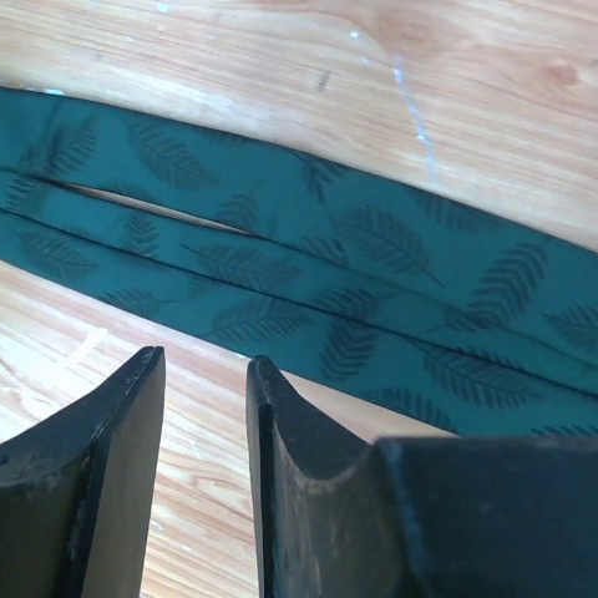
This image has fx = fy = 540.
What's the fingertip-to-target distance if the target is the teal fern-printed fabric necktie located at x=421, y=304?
roughly 81 mm

